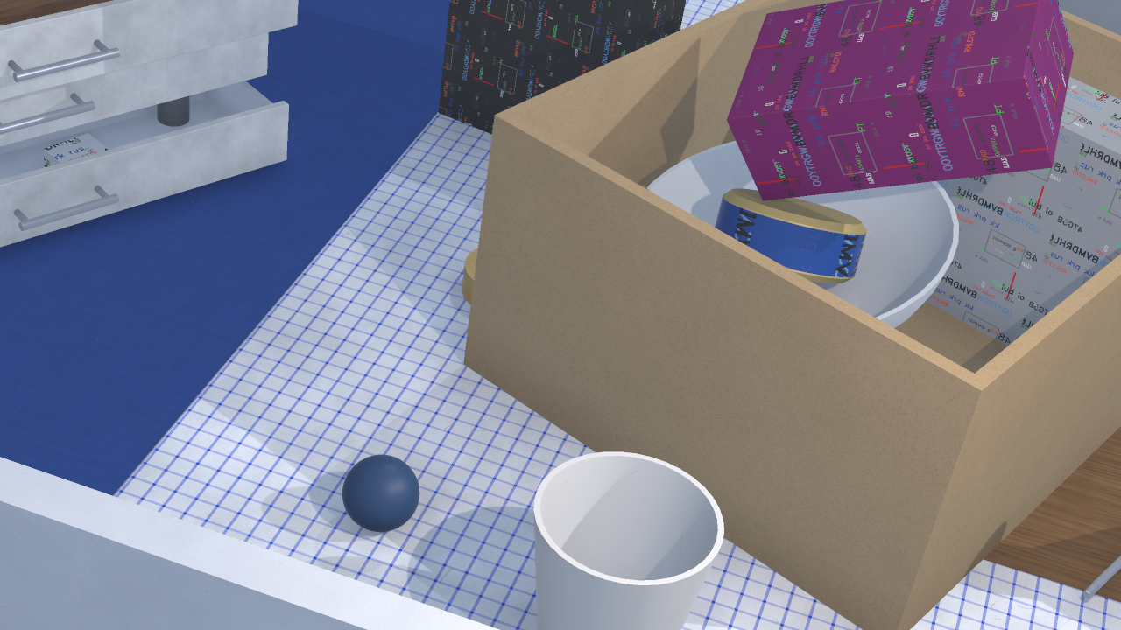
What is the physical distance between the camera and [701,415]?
0.92 metres

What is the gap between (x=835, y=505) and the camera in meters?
0.88

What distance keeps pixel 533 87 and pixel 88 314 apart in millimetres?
998

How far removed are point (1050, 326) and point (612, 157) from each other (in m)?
0.30

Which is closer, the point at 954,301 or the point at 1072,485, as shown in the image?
the point at 1072,485

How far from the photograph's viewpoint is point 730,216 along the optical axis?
99.2 cm

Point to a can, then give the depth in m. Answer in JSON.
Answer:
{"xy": [795, 234], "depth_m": 0.971}

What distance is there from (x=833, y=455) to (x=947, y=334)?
0.915 feet

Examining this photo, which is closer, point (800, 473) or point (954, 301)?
point (800, 473)

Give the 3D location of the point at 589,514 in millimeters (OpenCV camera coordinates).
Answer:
(14, 97, 853)

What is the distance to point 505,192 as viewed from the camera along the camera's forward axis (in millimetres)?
950

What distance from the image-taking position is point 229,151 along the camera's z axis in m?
2.26

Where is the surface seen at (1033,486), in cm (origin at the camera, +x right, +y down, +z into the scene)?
(26.0, 9.4, 96.4)

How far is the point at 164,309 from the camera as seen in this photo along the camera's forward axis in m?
2.06

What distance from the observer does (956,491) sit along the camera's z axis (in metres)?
0.84

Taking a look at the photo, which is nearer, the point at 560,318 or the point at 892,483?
the point at 892,483

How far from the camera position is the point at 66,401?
6.277 feet

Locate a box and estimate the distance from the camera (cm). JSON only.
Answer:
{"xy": [901, 94], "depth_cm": 91.3}
